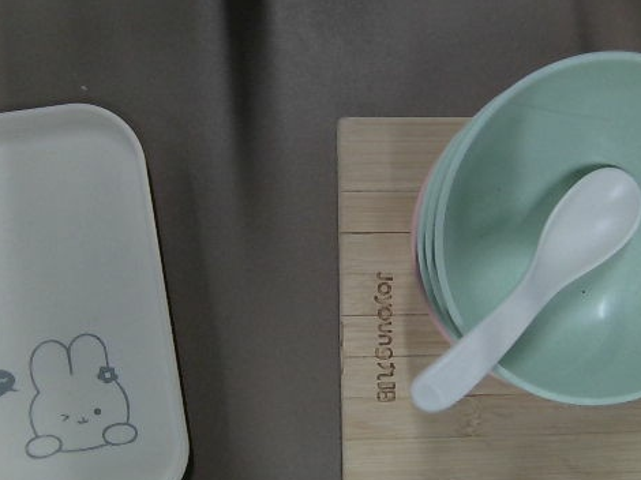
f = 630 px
Query: When you look at this picture and think about how far things are from the camera, which would you say is nearer, the green bowl @ (628, 330) or the wooden board?
Result: The green bowl
Query: To grasp the rabbit drawing, what opening width is needed? Round it.
Result: About 5 centimeters
Query: depth of the white spoon @ (591, 224)
Round it.
Result: About 28 centimeters
Query: Can you tell how far the rabbit drawing is from the camera? Round it.
Result: About 34 centimeters
